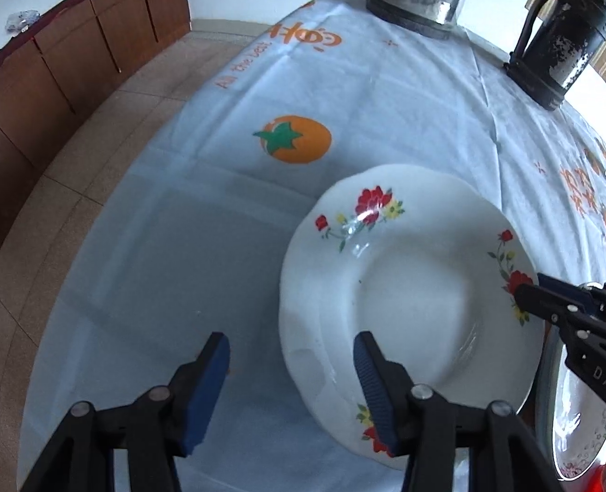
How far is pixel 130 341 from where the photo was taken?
13.6 cm

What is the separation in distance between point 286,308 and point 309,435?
7.5 centimetres

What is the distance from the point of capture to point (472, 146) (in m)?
0.23

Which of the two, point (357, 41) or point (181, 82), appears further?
point (181, 82)

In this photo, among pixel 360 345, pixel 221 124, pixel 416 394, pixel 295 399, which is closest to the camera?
pixel 416 394

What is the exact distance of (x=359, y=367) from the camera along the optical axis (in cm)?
10.7

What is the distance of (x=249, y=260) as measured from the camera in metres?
0.16

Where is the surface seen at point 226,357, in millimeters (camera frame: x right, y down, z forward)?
(-31, 45, 105)

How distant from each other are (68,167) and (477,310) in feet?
5.69

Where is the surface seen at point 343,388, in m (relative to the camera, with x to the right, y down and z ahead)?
(0.021, 0.069, 0.124)

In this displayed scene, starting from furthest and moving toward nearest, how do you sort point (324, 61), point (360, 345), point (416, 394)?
point (324, 61) → point (360, 345) → point (416, 394)

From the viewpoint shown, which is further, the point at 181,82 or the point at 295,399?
the point at 181,82

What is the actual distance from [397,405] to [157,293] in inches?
5.53

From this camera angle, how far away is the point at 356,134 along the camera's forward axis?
0.697 feet

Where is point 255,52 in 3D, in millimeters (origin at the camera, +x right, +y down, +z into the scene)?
(-48, -211, 251)

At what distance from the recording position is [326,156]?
0.654 ft

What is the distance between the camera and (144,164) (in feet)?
0.60

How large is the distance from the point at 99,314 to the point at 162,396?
11.1 cm

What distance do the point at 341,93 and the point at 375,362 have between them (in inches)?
9.12

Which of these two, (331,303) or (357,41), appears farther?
(357,41)

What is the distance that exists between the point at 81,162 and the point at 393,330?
1627mm

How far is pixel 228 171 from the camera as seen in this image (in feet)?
0.61

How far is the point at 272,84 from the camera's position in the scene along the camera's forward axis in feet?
0.75
